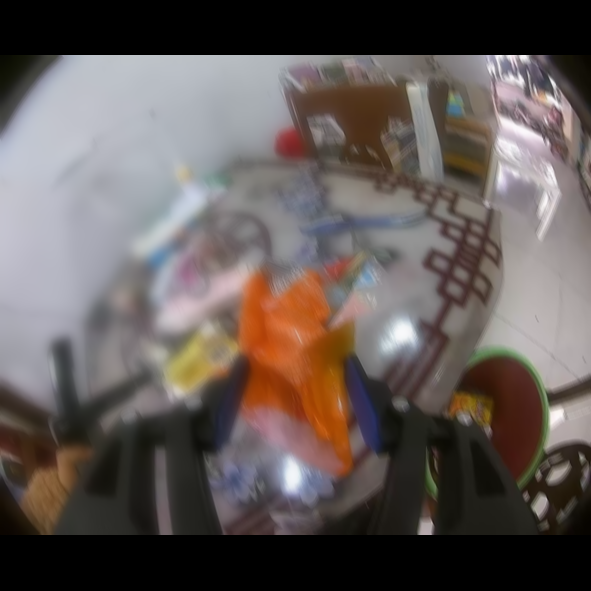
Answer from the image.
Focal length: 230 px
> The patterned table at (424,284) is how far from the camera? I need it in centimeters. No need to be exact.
25
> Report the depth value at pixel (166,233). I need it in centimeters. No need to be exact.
53
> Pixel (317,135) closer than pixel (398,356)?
no
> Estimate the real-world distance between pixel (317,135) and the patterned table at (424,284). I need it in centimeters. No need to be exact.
91
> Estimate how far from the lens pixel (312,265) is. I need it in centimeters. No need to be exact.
32
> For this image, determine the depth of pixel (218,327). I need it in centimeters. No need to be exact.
26
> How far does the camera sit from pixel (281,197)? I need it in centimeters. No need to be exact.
45
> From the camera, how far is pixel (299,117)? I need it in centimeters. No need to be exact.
46
